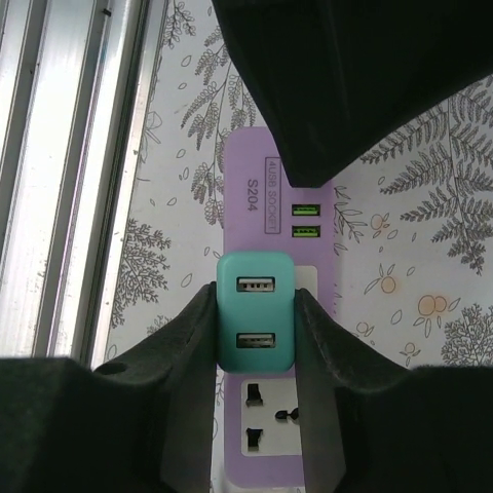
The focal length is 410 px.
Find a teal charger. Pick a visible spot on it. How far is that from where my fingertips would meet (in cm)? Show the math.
Where the fingertips would meet: pixel (258, 297), depth ≈ 14.9 cm
Teal charger: pixel (255, 279), depth ≈ 13.1 cm
Forward = object depth - fingertip depth = 13.1 - 14.9 = -1.8 cm
Right of the fingertips ≈ -0.1 cm
Down from the fingertips ≈ -0.8 cm
Distance = √(forward² + right² + down²) = √((-1.8)² + (-0.1)² + (-0.8)²) = 2.0 cm
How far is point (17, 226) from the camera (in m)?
0.20
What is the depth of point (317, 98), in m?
0.11
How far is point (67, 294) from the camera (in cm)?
19.9
